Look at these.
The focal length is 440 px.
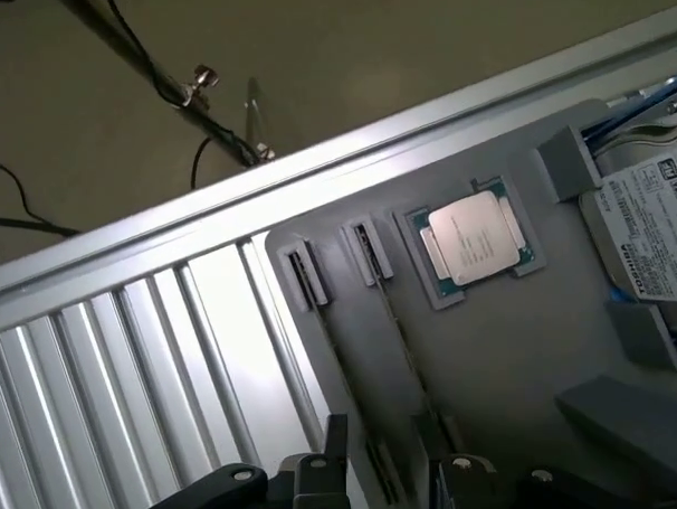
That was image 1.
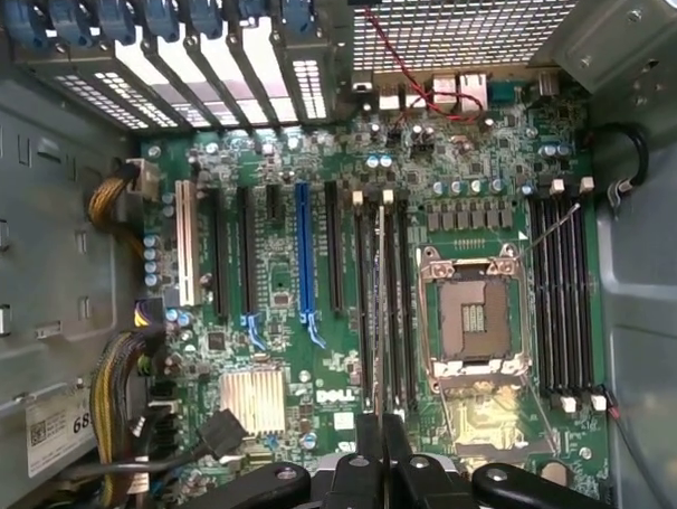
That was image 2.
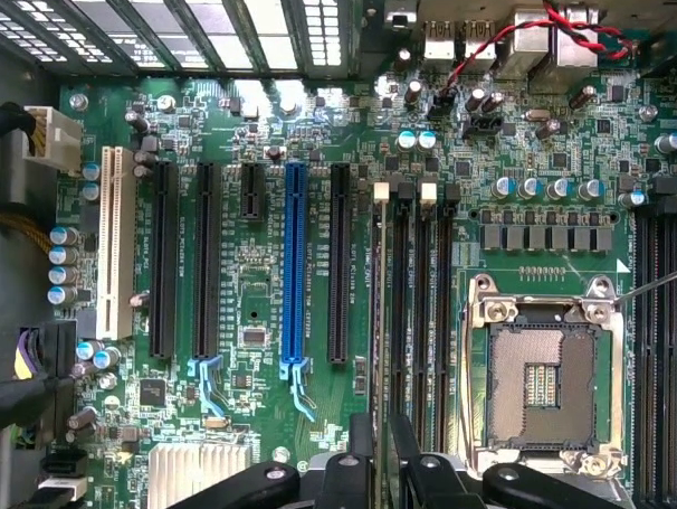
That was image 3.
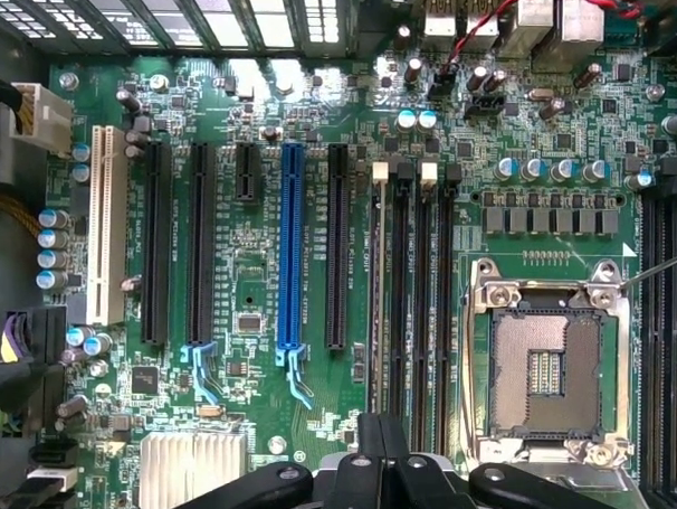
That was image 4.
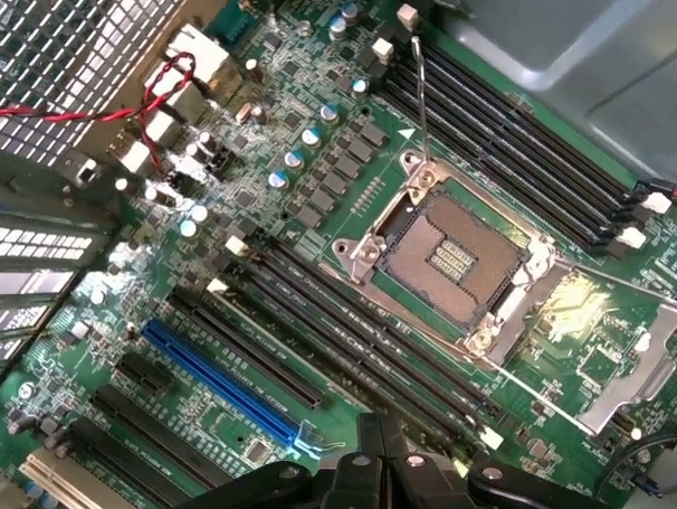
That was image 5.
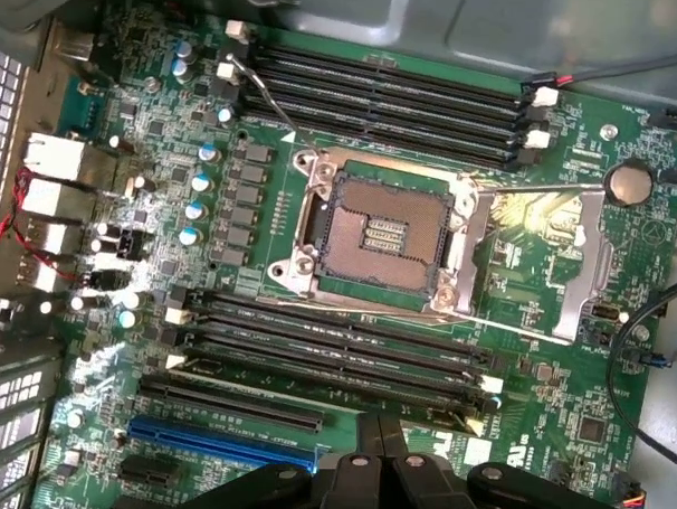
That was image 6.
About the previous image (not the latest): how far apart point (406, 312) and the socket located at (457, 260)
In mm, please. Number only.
37
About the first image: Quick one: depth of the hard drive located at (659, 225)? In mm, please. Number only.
177
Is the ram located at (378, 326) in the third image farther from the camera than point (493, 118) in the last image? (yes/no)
no
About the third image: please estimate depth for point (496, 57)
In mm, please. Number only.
197
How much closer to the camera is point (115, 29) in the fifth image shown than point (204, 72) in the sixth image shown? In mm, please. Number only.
55
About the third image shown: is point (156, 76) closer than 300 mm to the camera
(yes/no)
yes
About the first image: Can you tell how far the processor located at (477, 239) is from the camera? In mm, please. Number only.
226
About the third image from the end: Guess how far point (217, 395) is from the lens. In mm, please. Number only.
202
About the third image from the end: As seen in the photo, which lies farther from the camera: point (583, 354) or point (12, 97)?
point (583, 354)
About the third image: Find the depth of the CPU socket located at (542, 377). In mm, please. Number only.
204
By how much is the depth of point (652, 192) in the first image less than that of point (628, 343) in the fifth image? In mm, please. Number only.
45
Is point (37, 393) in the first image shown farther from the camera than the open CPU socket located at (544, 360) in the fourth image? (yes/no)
yes
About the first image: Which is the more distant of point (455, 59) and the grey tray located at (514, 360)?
point (455, 59)
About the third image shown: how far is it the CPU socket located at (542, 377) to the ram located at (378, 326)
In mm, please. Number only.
85
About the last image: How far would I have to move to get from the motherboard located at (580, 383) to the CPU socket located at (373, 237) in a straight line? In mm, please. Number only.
126
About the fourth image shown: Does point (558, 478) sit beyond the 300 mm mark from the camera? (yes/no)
no
